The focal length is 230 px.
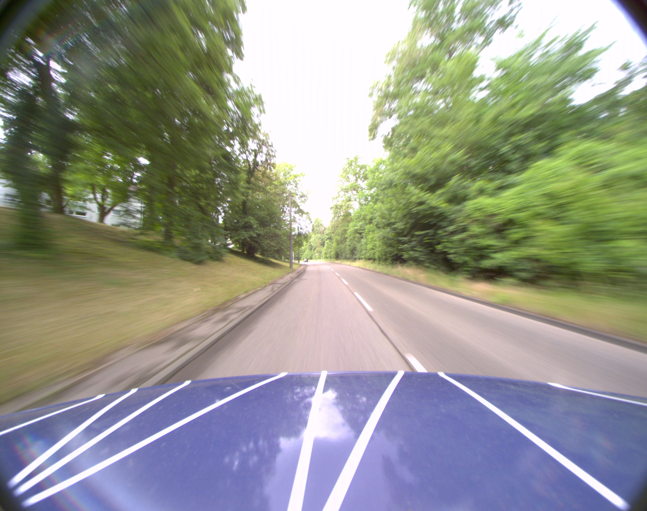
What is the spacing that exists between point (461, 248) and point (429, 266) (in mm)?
3554

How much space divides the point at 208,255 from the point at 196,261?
154 centimetres

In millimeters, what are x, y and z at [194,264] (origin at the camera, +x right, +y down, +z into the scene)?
(-6145, 294, 10693)

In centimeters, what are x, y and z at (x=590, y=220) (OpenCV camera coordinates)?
(612, -86, 523)

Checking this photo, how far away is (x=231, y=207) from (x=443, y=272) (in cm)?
2089

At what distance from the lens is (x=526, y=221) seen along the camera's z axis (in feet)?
23.2

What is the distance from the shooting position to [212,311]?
6715 mm

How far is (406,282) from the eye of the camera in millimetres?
12594

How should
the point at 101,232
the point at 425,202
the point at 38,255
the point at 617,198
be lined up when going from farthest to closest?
the point at 101,232, the point at 425,202, the point at 38,255, the point at 617,198

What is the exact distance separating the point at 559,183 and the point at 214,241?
48.0 feet

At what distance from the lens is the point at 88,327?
4.20 m

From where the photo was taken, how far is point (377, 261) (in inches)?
957

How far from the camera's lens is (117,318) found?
481 cm

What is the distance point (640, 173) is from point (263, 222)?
22.4 meters

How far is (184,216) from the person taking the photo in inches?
407

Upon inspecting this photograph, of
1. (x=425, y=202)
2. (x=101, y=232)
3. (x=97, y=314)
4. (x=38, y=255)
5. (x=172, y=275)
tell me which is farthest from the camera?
(x=101, y=232)

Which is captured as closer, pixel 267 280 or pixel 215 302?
pixel 215 302

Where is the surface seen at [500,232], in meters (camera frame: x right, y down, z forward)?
(6.81, -0.99, 8.79)

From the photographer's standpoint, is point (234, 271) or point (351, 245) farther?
point (351, 245)

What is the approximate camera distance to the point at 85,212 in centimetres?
3820

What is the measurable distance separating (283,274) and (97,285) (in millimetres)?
13710

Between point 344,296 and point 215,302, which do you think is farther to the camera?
point 344,296

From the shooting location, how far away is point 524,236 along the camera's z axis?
714cm
